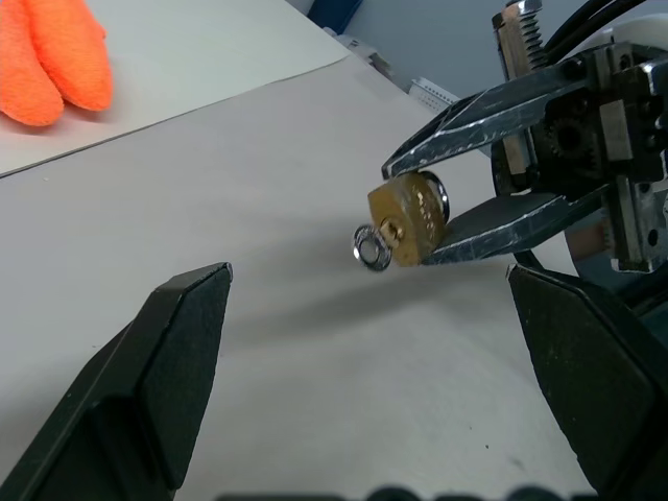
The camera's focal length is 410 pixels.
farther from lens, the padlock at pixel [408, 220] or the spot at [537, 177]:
The spot at [537, 177].
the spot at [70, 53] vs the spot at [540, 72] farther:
The spot at [70, 53].
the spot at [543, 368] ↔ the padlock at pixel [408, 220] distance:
50 millimeters.
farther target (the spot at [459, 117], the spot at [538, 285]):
The spot at [459, 117].
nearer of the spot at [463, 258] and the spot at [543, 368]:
The spot at [543, 368].
